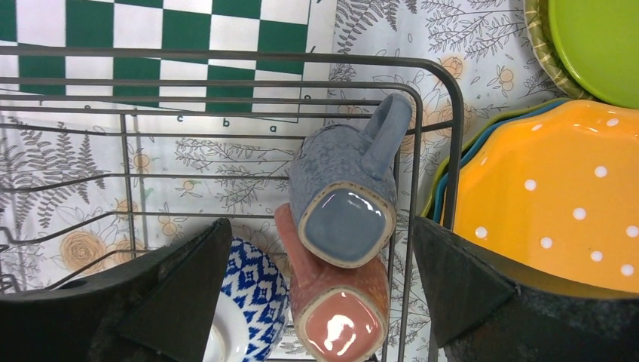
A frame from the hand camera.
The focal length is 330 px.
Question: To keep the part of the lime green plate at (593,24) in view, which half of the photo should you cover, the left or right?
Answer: Left.

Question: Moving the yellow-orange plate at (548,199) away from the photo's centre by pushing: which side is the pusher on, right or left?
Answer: Left.

